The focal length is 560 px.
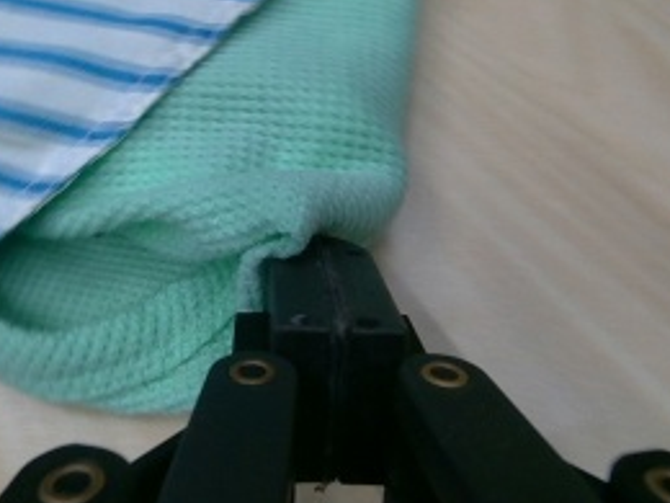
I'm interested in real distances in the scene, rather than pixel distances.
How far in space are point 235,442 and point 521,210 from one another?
98 mm

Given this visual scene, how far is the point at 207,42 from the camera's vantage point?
96mm

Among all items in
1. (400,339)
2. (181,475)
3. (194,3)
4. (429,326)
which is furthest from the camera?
(429,326)

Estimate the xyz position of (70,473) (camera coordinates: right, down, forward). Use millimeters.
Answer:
(-27, 23, 54)

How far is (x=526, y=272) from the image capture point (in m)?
0.128

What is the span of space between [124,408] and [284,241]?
0.128ft

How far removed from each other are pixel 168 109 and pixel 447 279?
0.070m

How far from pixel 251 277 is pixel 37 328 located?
1.50 inches

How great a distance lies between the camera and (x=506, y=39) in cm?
15.6

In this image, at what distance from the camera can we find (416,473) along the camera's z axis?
6.7 centimetres

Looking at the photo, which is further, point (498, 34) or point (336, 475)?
point (498, 34)

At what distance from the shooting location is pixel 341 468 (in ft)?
0.253

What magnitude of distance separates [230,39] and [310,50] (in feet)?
0.049

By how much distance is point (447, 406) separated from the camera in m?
0.065

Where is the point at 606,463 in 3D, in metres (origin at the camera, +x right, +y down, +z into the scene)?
(0.050, 0.040, 0.113)

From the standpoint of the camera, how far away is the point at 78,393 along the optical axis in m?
0.090

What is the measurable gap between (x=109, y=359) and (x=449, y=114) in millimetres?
101

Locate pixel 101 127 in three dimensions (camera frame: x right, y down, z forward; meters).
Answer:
(-0.039, -0.021, 0.089)

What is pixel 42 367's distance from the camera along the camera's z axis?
8.8cm

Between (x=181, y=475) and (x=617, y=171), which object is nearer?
(x=181, y=475)

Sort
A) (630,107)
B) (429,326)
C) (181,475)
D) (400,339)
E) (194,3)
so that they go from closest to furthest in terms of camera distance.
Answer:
(181,475)
(400,339)
(194,3)
(429,326)
(630,107)

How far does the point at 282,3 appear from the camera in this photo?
109 mm

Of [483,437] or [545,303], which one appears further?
[545,303]
